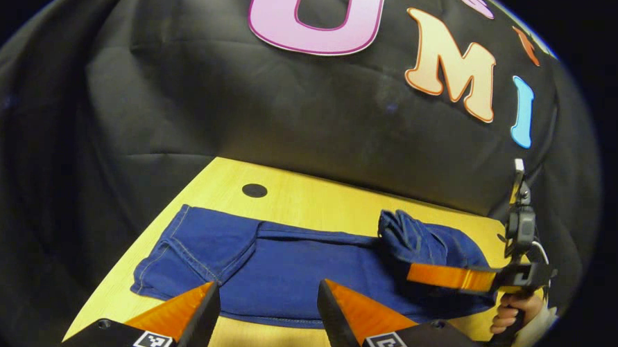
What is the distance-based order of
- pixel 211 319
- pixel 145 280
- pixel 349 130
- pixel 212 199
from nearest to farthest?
pixel 211 319
pixel 145 280
pixel 212 199
pixel 349 130

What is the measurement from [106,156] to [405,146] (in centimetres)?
81.7

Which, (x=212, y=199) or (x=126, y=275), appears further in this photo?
(x=212, y=199)

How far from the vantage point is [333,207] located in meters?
0.47

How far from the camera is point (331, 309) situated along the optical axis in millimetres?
105

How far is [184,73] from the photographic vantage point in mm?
422

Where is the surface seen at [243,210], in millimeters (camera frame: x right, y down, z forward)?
(-119, 75, 384)

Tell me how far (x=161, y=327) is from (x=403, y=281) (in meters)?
0.33

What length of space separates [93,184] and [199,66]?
1.633 feet

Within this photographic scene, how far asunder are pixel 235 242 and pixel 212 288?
167 millimetres

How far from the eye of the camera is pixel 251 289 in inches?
8.67

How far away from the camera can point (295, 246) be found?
0.31 m

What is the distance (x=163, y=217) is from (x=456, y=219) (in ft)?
2.49

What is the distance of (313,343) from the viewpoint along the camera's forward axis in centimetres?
17.3

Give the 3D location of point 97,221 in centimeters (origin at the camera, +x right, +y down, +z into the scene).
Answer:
(-65.7, 15.5, 44.3)

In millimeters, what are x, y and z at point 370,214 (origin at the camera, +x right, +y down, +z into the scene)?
(139, 100, 478)

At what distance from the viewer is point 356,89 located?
17.69 inches

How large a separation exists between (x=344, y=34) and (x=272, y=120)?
283mm

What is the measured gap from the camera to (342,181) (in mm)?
579

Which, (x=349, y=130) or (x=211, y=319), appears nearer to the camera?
(x=211, y=319)

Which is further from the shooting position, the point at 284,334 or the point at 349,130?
the point at 349,130

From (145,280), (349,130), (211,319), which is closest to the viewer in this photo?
(211,319)

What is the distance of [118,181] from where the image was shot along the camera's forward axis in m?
0.49
